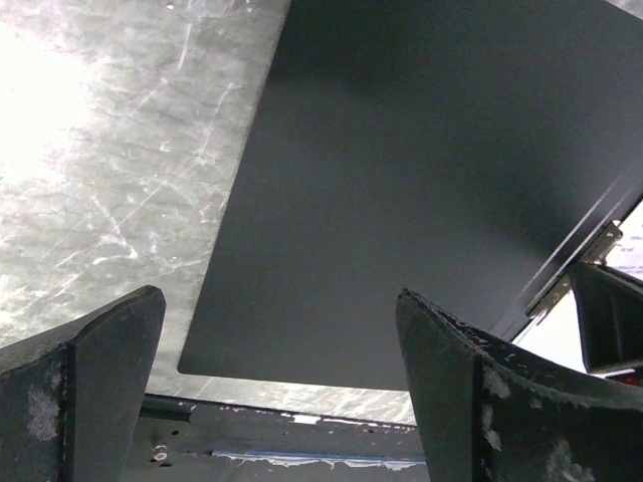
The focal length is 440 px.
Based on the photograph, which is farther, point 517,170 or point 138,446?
point 138,446

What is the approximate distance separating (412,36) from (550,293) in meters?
0.25

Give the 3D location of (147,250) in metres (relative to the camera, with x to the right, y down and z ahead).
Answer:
(-0.102, 0.006, 0.247)

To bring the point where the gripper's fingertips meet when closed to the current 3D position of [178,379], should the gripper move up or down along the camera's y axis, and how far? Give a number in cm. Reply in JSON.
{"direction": "down", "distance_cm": 8.7}

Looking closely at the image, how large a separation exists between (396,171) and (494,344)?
0.19 m

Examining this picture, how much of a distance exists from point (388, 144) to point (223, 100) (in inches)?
4.02

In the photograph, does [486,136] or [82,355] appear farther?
[486,136]

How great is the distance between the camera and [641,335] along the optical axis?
0.918 feet

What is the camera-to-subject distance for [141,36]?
183 mm

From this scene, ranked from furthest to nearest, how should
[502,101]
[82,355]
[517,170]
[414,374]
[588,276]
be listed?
[588,276] > [517,170] > [502,101] > [414,374] > [82,355]

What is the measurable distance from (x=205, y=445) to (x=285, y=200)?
0.25 metres

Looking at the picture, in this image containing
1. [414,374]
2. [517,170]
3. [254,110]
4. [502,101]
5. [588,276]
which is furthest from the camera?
[588,276]

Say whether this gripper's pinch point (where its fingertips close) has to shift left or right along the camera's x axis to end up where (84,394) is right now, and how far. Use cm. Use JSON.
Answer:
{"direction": "left", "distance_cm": 3.7}

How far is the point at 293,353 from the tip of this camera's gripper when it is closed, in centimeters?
21.7

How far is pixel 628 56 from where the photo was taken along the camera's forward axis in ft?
0.85

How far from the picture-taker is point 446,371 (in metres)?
0.10

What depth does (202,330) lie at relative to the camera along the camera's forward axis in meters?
0.30

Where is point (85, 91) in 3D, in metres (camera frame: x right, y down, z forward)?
(-0.106, -0.067, 0.188)

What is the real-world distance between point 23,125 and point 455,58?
0.22 metres

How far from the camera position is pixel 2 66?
17.1cm

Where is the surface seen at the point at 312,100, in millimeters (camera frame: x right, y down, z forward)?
(-5, -74, 229)

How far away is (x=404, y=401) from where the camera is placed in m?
0.47

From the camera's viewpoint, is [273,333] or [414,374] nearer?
[414,374]

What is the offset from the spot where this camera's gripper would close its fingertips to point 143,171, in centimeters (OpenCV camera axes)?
(-7.7, -5.4, 7.0)

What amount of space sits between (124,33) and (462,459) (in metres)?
0.20

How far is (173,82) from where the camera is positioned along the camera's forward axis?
0.20 metres

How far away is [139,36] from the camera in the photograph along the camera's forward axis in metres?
0.18
